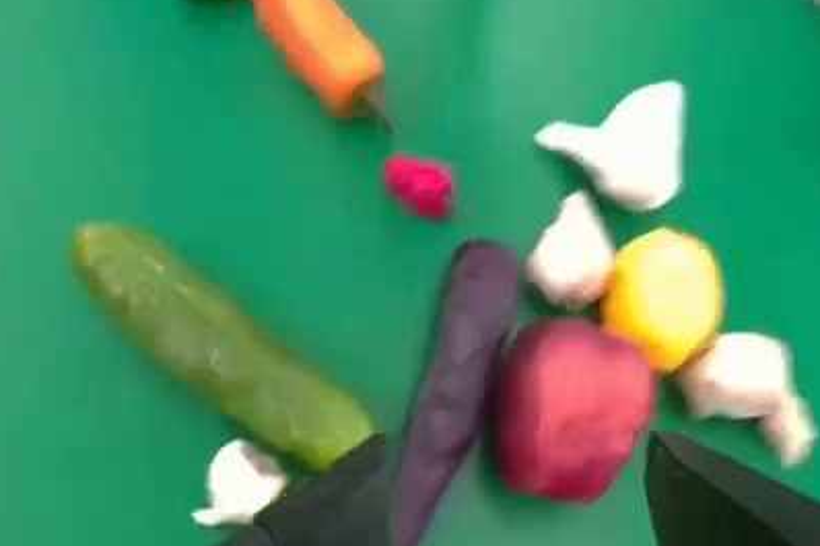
1. To set a cup down as far from the garlic bulb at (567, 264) as possible, which side of the image should it go on, left or right?
left
2. Turning the image 90 degrees clockwise, in which half would the lemon land, top or bottom?
bottom
3. Is the fruit at (577, 386) farther from the right or left edge of the photo?
left
4. In a per-half count of items, which half's total, left or right, does the lemon not add to?
left
5. If y counts upward from the bottom of the image, does min(y of the garlic bulb, y of the fruit at (577, 386)) equal the y of the garlic bulb?
no
6. If the image were mistakenly rotated 180 degrees, which side of centre would the fruit at (577, 386) land on, left or right?
left
